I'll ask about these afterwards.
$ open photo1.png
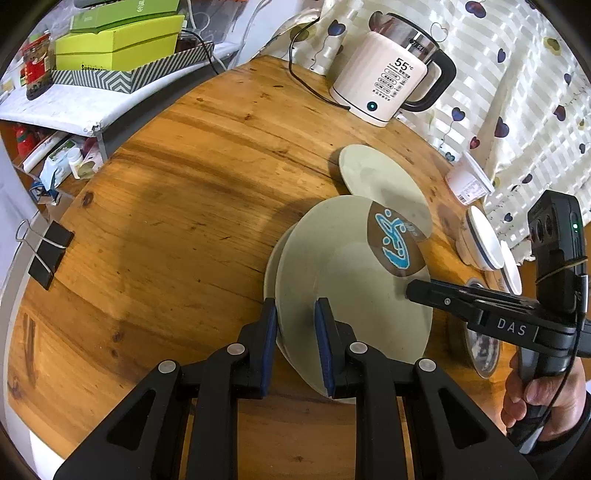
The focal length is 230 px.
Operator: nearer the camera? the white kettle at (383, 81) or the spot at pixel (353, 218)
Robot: the spot at pixel (353, 218)
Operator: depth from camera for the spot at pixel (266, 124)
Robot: 25.0 cm
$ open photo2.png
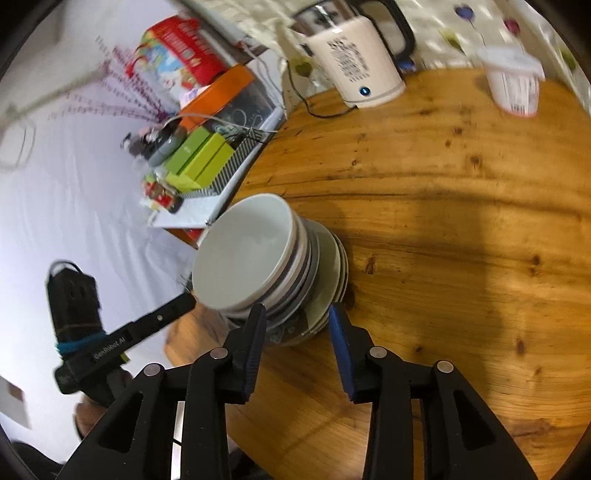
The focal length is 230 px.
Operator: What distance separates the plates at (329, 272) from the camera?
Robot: 20.6 cm
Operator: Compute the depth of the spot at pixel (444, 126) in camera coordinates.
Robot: 24.1 cm
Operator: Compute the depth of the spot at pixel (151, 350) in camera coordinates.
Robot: 100.4 cm
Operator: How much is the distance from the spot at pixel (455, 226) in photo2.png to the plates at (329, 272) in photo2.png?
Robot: 13.6 cm
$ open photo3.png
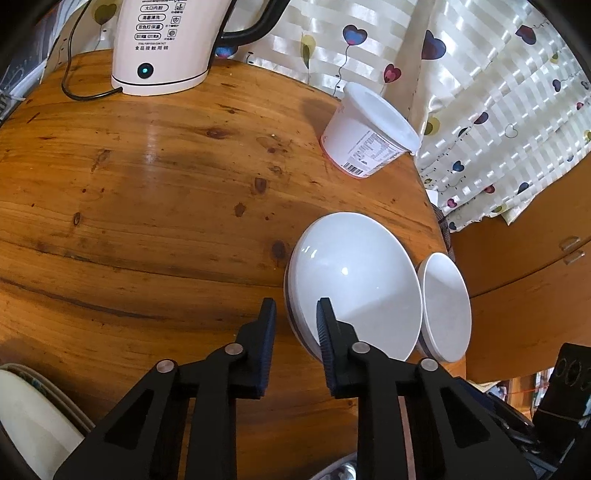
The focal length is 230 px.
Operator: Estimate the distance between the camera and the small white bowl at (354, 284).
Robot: 17.1 cm
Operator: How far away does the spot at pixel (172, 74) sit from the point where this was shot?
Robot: 17.7 cm
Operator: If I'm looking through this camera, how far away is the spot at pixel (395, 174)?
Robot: 35.2 cm
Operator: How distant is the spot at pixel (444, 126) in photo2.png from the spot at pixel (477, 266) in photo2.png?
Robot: 22.1 cm
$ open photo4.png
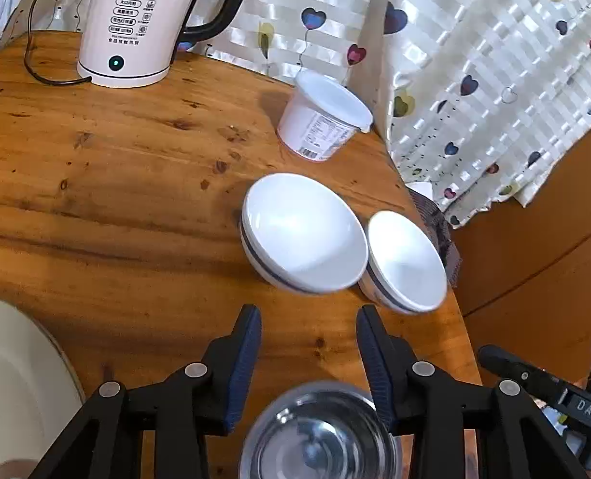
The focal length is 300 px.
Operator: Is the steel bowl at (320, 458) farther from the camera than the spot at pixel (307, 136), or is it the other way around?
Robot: the spot at pixel (307, 136)
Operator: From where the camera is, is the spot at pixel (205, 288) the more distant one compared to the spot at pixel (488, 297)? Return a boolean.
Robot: false
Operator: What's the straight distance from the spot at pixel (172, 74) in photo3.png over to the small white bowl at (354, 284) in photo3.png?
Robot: 29.8 cm
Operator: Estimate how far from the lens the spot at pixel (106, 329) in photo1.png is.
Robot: 10.2 cm
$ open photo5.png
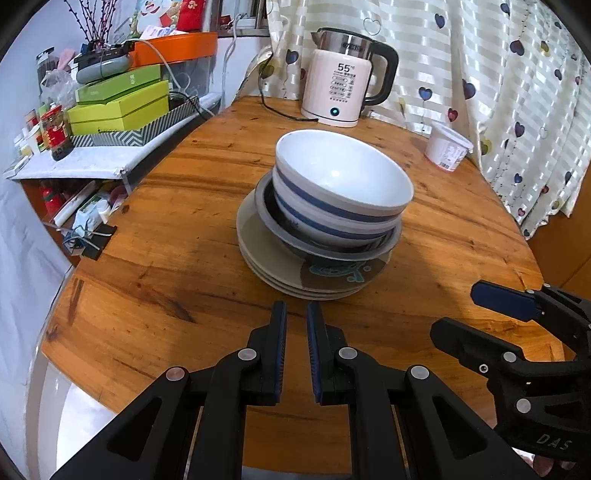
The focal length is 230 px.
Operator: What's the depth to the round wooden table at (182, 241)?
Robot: 22.5 cm
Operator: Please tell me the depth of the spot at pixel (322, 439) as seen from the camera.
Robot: 12.4 cm
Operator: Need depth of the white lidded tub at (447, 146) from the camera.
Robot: 41.3 cm
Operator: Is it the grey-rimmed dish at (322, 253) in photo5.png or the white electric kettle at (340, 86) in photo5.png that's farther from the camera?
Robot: the white electric kettle
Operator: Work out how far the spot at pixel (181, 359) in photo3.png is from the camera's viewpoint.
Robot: 12.3 cm
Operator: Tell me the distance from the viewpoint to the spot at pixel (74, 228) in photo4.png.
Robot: 19.2 cm
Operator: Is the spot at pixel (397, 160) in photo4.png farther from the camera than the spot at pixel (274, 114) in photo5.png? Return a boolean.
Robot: true
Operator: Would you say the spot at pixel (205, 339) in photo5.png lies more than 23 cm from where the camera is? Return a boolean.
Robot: false
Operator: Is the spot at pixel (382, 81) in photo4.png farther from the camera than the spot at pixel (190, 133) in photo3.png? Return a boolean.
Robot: true
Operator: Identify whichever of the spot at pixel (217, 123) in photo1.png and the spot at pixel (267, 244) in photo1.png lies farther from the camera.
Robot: the spot at pixel (217, 123) in photo1.png
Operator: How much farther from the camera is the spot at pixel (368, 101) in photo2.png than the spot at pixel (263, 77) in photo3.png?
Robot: 5.6 cm
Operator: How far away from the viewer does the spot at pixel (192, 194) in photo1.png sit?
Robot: 17.1 cm
